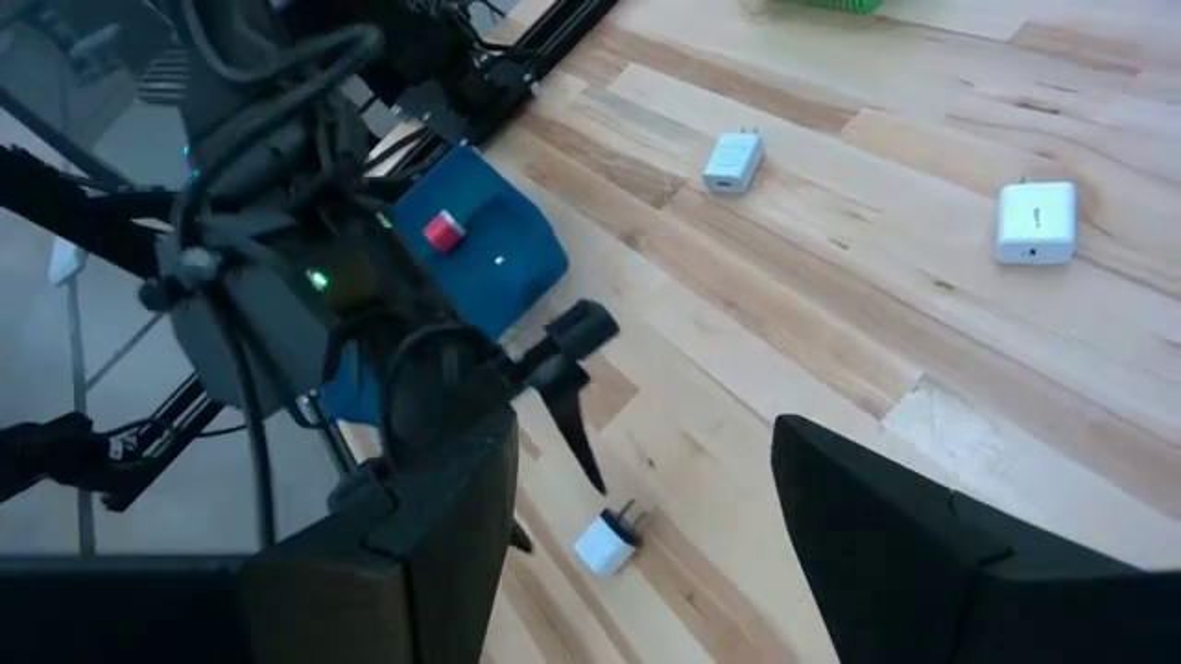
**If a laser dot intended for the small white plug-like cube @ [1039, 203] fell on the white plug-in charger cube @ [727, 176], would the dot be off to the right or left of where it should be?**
Left

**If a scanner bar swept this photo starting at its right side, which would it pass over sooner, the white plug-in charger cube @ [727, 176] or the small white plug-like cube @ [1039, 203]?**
The small white plug-like cube

